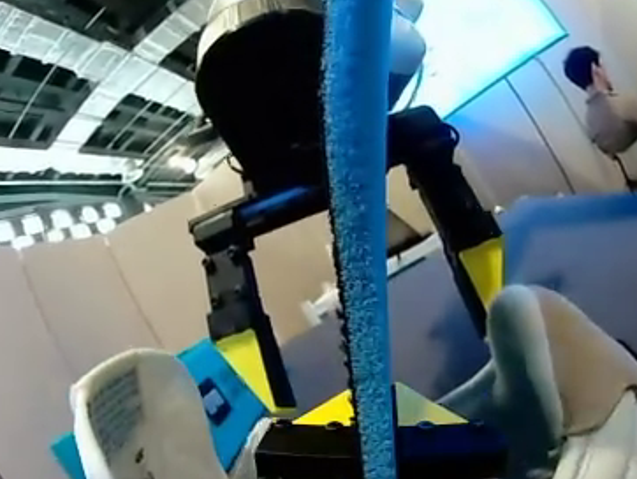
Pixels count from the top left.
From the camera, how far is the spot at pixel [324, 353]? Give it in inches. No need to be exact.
26 inches

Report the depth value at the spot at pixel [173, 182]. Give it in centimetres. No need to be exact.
713 centimetres

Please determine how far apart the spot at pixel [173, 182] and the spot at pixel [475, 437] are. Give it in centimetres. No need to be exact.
777 centimetres

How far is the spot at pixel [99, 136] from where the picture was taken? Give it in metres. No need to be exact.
5.68 metres

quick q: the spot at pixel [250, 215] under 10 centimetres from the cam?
no

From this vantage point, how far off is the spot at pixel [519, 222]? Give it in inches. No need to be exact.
26 inches

